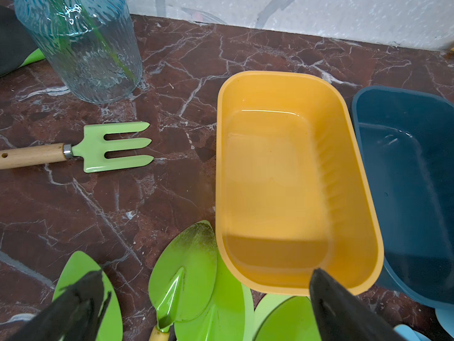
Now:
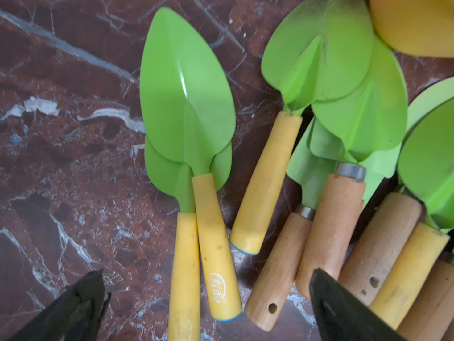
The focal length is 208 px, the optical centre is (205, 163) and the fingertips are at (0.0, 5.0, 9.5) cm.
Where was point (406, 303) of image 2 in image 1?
out of view
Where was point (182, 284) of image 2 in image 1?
out of view
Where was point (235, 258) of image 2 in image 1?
out of view
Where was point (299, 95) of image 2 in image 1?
[169, 311]
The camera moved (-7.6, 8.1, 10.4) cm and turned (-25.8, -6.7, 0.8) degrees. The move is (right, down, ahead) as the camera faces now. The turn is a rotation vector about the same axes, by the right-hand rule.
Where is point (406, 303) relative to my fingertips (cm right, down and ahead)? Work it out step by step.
Same point in image 1: out of view, so can't triangulate
Depth ≈ 14.4 cm
Right of the camera ≈ 14.0 cm
Down from the camera ≈ 9.1 cm
From the fingertips = (right, down, depth) - fingertips = (14.0, 9.1, 14.4) - (0.0, 5.0, 9.5) = (14.0, 4.1, 4.9) cm
Between the fingers? no
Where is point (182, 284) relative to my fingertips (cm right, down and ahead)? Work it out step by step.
Same point in image 1: out of view, so can't triangulate
Depth ≈ 15.4 cm
Right of the camera ≈ -1.7 cm
Down from the camera ≈ 8.4 cm
From the fingertips = (right, down, depth) - fingertips = (-1.7, 8.4, 15.4) - (0.0, 5.0, 9.5) = (-1.7, 3.4, 5.9) cm
Between the fingers? no
